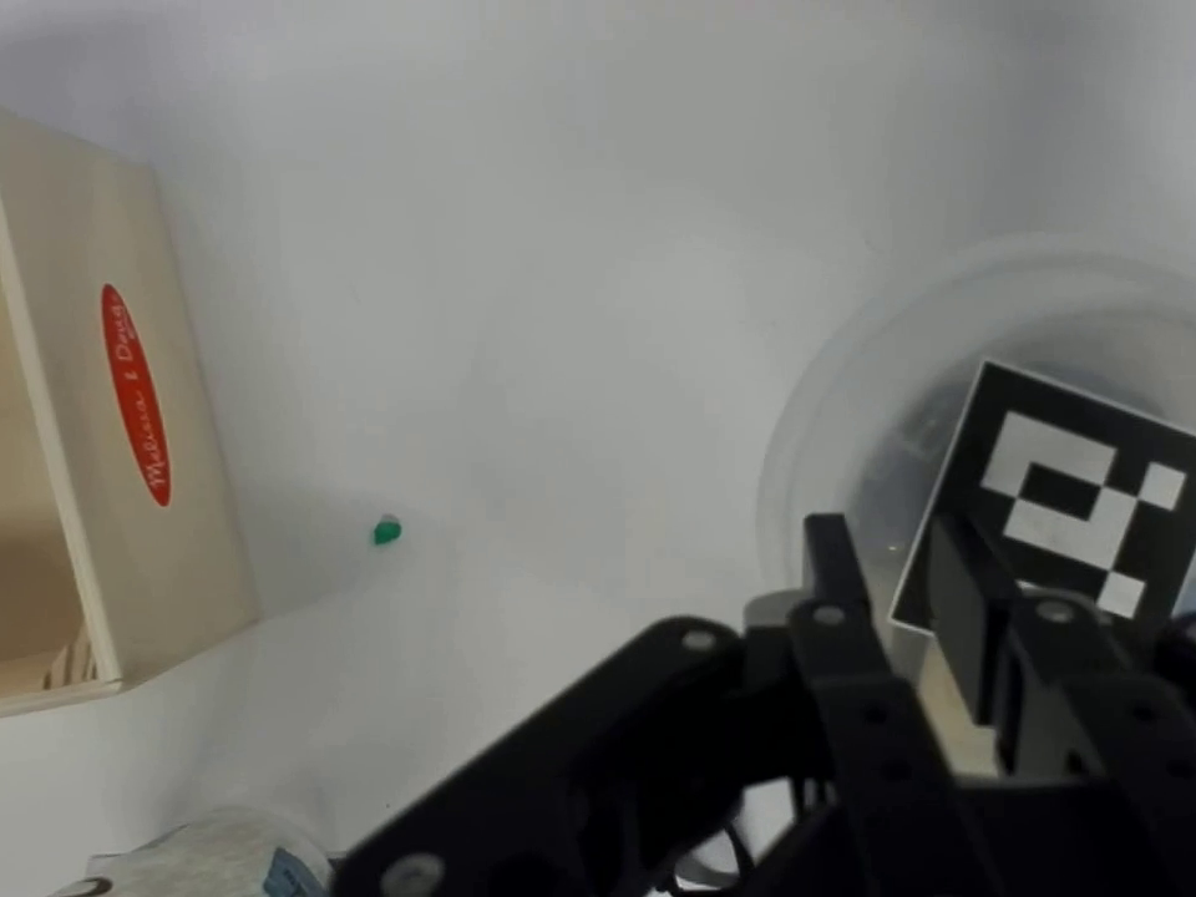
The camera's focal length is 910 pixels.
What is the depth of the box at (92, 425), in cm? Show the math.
Physical span ≈ 13.7 cm
Endpoints: (92, 145), (92, 698)
Span in the image = 698 − 145 = 553 px
Depth = focal length × physical span ÷ span in the image = 910 × 13.7 ÷ 553 = 22.5 cm
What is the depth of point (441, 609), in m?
0.270
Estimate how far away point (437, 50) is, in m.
0.255
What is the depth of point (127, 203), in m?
0.243
